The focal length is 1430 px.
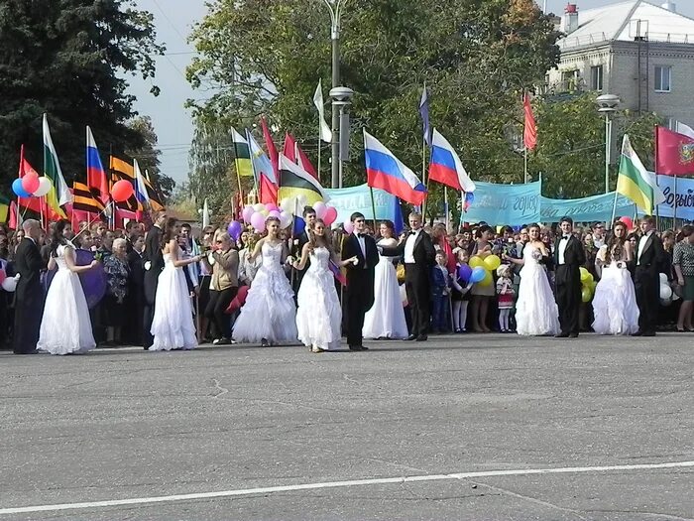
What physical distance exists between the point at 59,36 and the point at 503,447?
122 ft

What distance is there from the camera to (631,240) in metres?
23.1

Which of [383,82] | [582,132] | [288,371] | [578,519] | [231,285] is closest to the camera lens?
[578,519]

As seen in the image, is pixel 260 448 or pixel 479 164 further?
pixel 479 164

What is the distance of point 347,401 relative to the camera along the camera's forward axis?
12828 millimetres

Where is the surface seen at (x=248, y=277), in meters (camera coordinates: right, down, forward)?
(-1.45, 0.25, 21.06)

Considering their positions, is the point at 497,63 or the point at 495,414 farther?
the point at 497,63

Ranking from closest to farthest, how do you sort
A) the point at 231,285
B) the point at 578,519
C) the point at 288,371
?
the point at 578,519, the point at 288,371, the point at 231,285

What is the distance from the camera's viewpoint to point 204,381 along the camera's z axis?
1469 cm

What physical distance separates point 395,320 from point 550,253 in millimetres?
2907

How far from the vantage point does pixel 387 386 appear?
14070 mm

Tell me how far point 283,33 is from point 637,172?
73.6 feet

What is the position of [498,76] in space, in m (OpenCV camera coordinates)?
(5.09, -6.17, 48.25)

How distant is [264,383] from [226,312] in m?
6.35

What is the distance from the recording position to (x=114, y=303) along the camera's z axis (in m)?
20.9

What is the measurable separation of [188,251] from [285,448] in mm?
11764

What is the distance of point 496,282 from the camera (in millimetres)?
24078

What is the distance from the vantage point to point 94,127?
46.0m

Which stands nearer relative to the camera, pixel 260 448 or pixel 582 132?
pixel 260 448

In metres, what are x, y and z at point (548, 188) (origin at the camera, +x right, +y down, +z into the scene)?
(7.90, -2.83, 56.16)

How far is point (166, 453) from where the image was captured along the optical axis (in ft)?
32.9

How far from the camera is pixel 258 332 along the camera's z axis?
19484 millimetres

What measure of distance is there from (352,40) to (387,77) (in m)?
1.66
